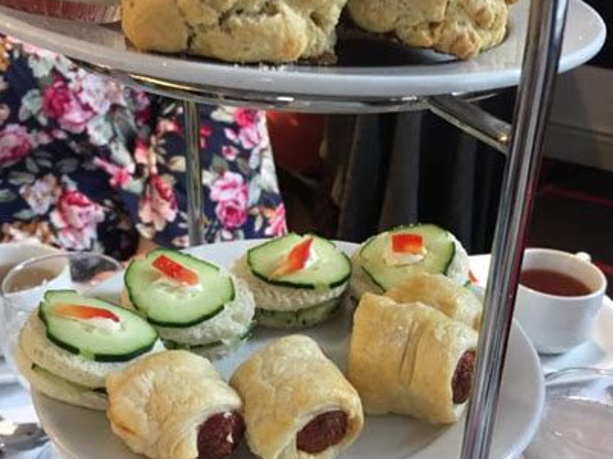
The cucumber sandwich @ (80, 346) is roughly 0.060m across.
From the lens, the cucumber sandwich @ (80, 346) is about 0.615m away.
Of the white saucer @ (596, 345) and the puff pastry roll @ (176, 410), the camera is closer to the puff pastry roll.
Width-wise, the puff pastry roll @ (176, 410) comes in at 0.046m.
